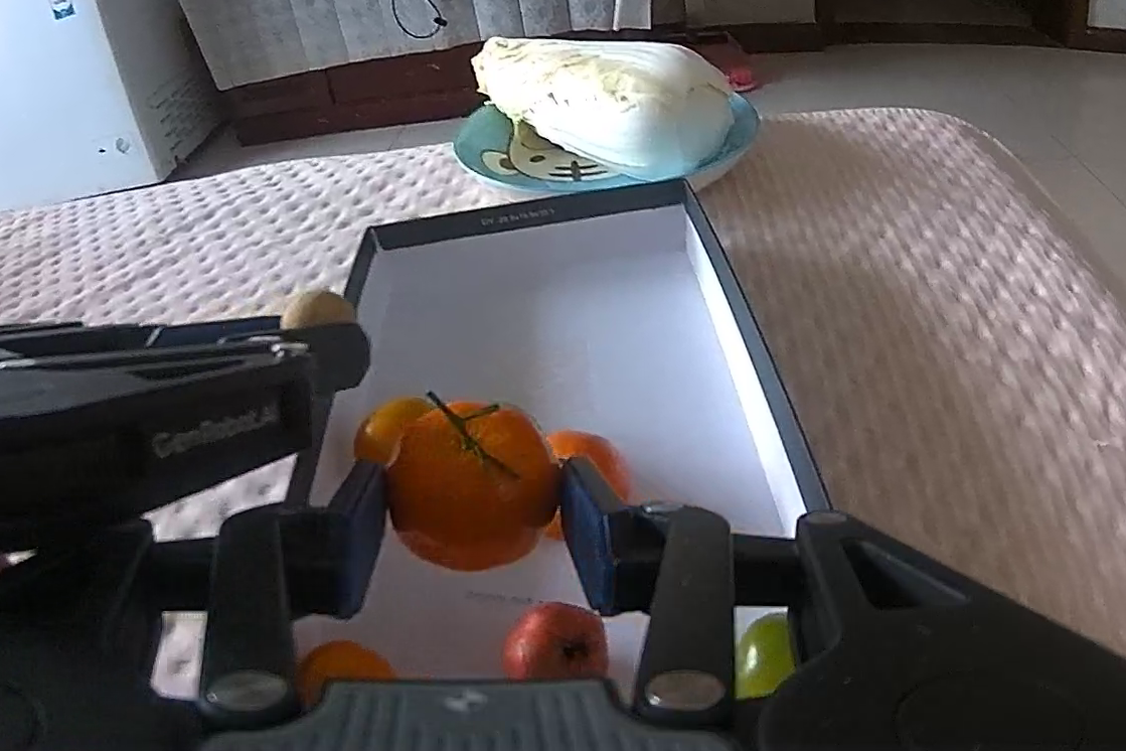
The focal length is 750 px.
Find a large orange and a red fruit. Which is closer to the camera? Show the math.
Large orange: pixel (476, 471), depth ≈ 13.0 cm
Red fruit: pixel (559, 639), depth ≈ 19.4 cm
Compare the depths: 13.0 < 19.4
Answer: large orange
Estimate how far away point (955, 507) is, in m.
0.225
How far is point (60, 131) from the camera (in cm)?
182.1
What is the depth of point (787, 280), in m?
0.360
